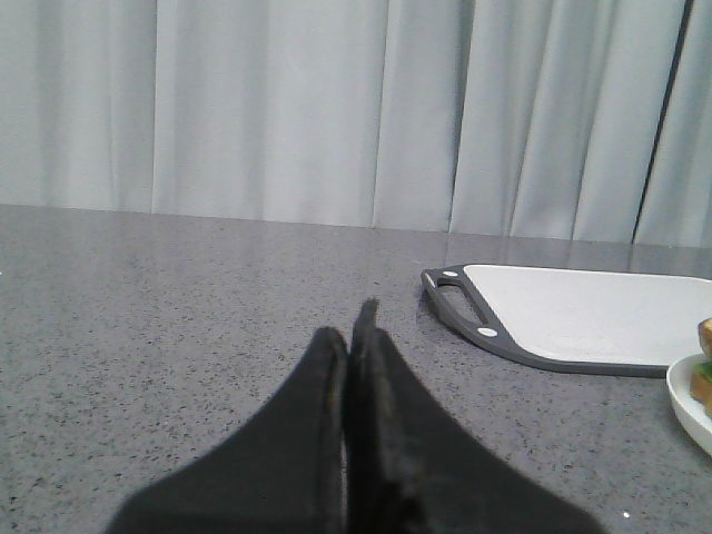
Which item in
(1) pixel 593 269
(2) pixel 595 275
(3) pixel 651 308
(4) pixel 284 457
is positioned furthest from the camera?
(1) pixel 593 269

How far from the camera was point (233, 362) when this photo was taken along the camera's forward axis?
1.225 feet

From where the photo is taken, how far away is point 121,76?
733mm

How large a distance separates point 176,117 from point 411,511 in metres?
0.76

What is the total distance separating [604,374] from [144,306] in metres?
0.36

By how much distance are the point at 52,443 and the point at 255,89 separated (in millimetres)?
565

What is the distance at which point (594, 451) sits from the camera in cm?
30.3

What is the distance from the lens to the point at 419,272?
0.61 metres

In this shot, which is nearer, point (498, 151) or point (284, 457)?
point (284, 457)

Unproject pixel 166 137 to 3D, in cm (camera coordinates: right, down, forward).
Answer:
(-26.4, -14.5, 75.9)

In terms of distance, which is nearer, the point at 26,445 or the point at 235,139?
the point at 26,445

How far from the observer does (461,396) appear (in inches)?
13.80

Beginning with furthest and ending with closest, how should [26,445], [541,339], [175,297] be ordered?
[175,297]
[541,339]
[26,445]

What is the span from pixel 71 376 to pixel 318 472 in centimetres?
33.0

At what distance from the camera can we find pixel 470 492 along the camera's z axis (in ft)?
0.20

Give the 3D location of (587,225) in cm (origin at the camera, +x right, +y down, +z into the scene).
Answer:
(34.8, -2.6, 82.6)

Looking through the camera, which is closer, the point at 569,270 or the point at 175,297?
the point at 175,297

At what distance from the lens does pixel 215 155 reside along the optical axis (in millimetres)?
771

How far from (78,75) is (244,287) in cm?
42.9

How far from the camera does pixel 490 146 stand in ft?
2.57

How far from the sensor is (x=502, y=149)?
2.583ft

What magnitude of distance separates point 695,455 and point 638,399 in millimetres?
59

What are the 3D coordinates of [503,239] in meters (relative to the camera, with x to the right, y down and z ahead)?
(0.214, -0.004, 0.799)
